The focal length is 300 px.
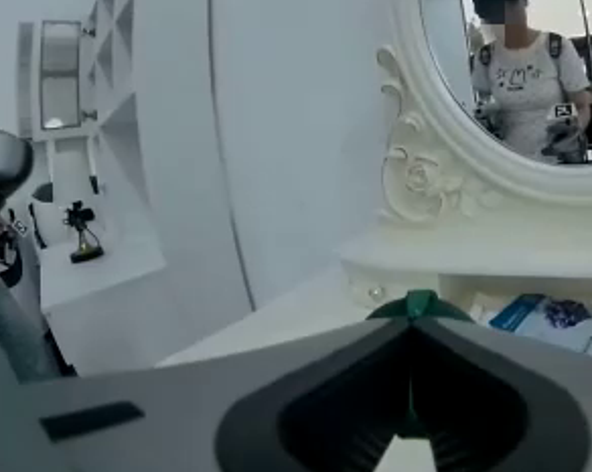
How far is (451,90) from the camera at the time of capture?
0.387m

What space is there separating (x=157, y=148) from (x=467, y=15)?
0.871 meters

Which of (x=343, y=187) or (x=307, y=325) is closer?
(x=307, y=325)

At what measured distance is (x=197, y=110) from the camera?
0.950 m

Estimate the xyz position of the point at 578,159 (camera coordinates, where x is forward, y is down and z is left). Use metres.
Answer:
(0.282, -0.088, -0.370)

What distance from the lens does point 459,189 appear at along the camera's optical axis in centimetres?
41.9

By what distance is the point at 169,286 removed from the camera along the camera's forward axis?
0.979 meters

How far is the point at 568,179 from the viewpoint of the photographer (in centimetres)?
29.0

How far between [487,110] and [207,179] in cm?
85.7

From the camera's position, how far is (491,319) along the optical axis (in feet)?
1.131

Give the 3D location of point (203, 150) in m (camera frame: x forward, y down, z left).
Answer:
(0.989, -0.257, 0.301)

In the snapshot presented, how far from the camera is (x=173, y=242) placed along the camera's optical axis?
970mm

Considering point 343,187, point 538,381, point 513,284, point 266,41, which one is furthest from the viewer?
point 266,41

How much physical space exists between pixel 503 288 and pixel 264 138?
0.681m

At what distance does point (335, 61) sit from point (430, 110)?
0.864ft

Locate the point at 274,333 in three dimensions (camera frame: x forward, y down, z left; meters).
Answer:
(0.492, 0.147, 0.036)

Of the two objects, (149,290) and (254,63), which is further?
(149,290)

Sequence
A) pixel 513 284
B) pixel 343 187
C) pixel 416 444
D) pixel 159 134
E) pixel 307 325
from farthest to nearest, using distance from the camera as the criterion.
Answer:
1. pixel 159 134
2. pixel 343 187
3. pixel 307 325
4. pixel 513 284
5. pixel 416 444

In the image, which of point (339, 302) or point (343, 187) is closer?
point (339, 302)

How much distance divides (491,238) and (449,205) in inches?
3.44

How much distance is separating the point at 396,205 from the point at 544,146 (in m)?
0.266

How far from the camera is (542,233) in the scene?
1.096 ft

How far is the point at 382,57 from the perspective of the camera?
0.435 m
